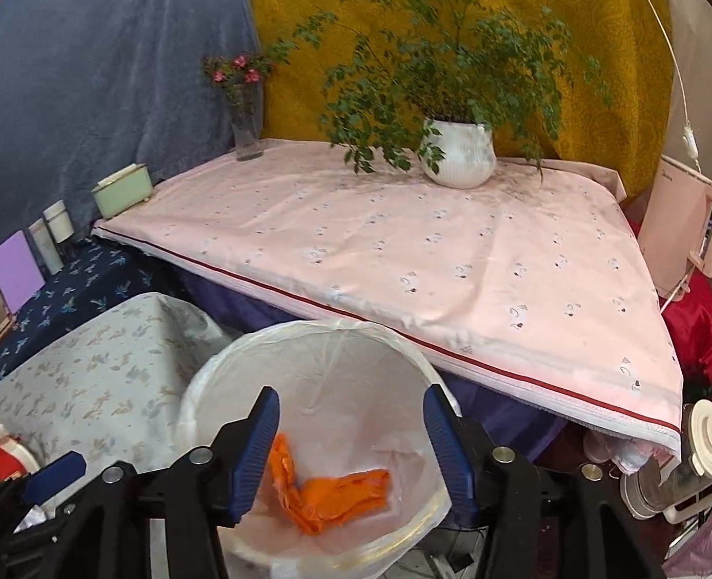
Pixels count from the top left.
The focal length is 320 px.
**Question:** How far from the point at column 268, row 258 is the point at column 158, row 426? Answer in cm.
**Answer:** ~24.4 centimetres

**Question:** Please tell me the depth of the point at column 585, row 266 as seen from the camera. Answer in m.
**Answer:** About 0.361 metres from the camera.

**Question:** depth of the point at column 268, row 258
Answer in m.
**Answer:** Roughly 0.399 metres from the viewpoint.

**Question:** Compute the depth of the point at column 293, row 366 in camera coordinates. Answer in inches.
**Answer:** Looks like 14.0 inches.

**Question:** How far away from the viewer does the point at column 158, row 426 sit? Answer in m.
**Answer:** 0.250 metres, roughly.

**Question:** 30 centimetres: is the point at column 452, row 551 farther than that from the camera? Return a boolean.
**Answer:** True

